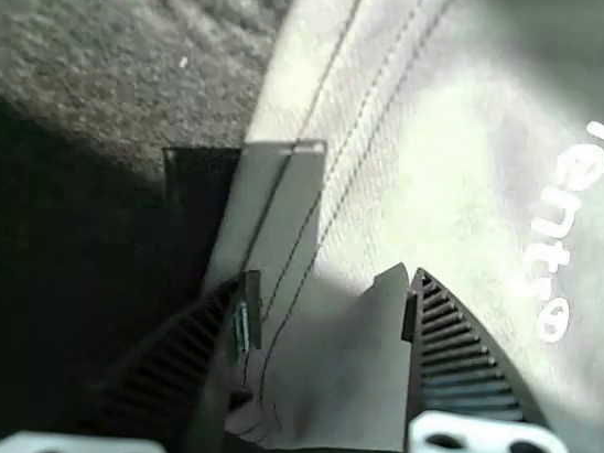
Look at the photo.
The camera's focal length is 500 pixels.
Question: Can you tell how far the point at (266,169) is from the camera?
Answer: 12.4 cm or so.

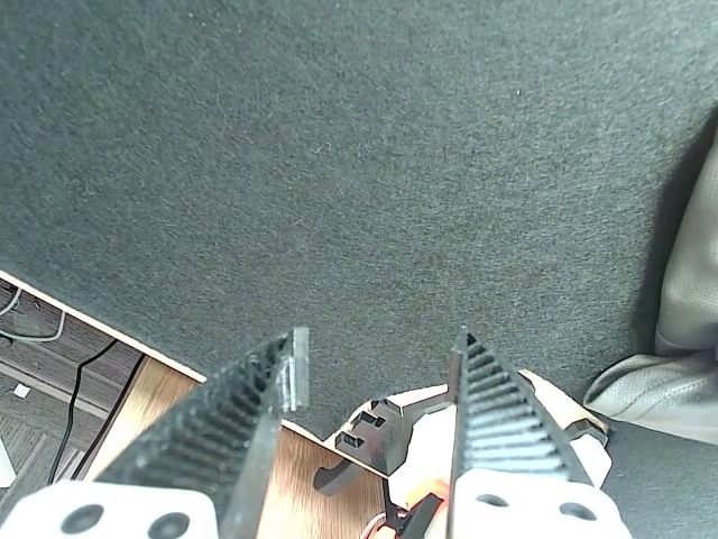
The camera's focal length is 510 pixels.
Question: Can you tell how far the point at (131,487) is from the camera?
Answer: 7.5 cm or so.

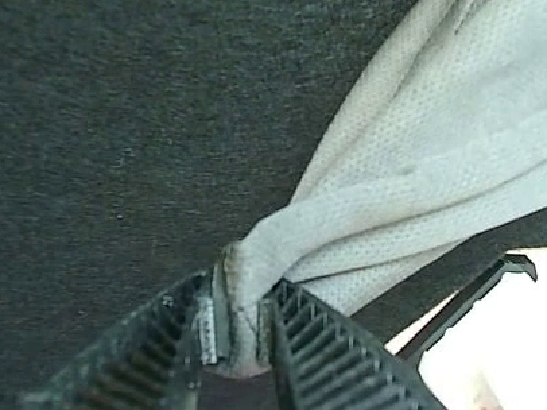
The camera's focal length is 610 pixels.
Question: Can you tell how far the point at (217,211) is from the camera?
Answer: 18.0 cm or so.

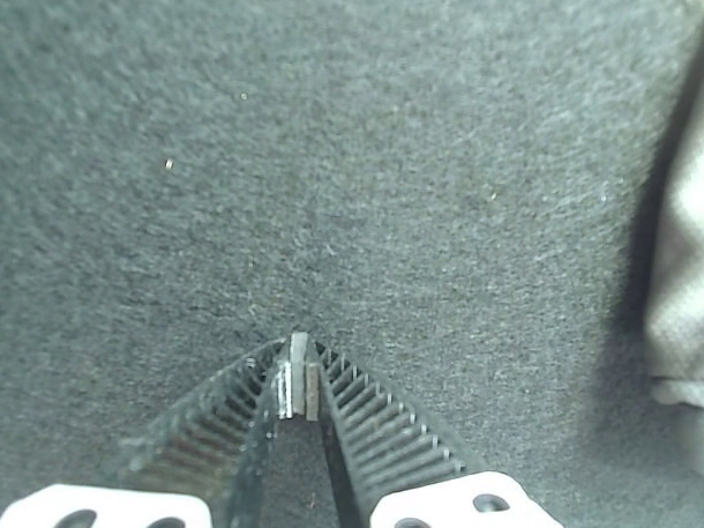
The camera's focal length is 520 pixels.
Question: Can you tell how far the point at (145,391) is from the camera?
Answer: 13.5 cm or so.

